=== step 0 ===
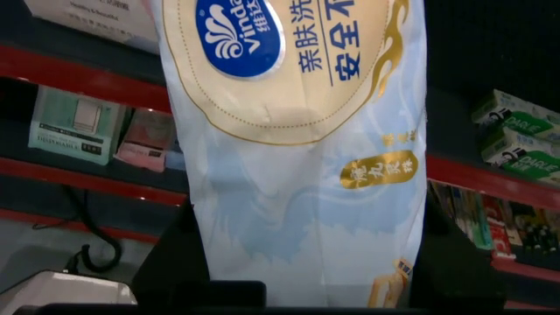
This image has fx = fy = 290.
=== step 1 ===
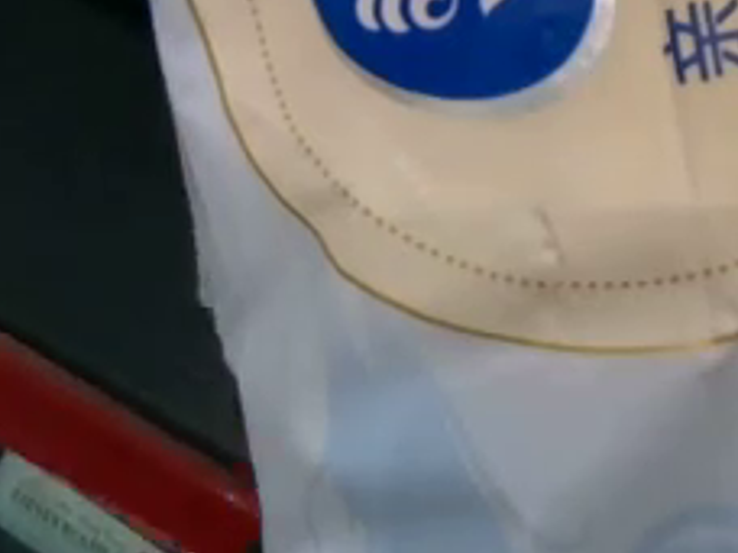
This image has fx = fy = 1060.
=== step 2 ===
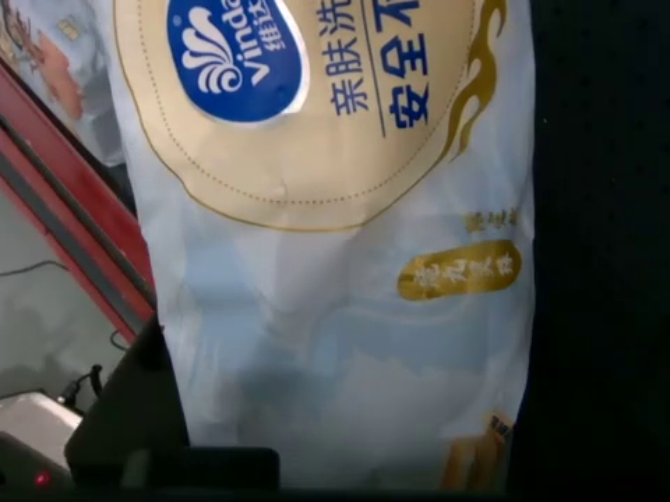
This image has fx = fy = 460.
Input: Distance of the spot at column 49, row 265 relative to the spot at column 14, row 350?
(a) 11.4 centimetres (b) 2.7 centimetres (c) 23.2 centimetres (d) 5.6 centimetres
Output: c
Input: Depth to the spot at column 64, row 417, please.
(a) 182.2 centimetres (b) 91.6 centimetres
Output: b
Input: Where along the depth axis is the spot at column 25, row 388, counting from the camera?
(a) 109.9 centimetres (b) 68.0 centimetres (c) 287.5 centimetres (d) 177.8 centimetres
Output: a
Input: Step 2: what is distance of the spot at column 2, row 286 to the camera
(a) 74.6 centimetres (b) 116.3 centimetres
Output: b
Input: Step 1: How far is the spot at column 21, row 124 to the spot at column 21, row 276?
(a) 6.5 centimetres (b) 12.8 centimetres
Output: a
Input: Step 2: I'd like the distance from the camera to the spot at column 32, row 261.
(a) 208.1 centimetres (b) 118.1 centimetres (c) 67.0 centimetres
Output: b
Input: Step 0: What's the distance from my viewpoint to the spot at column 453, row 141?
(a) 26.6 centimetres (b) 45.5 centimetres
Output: b
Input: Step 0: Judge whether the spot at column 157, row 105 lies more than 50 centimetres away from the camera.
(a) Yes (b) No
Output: b
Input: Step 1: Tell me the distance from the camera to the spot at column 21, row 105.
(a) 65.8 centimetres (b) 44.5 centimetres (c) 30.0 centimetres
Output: b
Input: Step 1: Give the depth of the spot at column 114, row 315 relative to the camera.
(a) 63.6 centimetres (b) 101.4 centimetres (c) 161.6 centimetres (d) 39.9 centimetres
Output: d
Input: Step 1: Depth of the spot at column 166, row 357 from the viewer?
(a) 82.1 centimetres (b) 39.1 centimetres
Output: b
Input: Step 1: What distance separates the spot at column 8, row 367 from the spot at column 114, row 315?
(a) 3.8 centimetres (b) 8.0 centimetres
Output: a
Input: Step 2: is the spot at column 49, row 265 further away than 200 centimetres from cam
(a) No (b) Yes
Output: a
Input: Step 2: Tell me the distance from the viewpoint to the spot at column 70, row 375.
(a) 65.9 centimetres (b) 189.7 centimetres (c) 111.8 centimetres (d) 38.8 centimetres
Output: c
